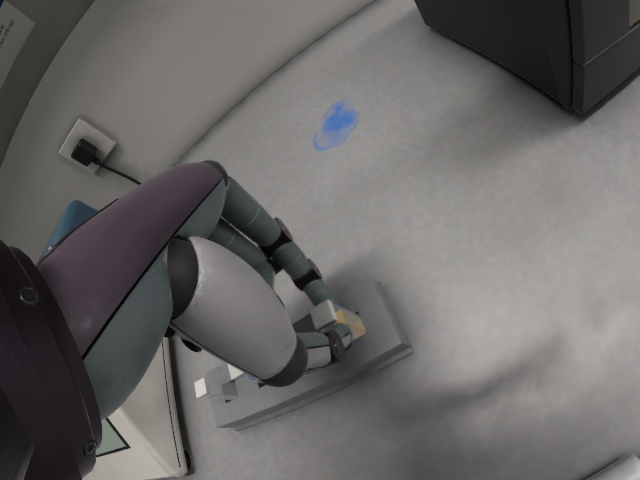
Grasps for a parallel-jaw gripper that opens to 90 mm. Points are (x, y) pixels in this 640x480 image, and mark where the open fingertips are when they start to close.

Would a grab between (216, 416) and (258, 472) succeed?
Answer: No

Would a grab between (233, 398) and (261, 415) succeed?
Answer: No

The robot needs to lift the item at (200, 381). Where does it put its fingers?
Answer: [[216, 397], [243, 383]]

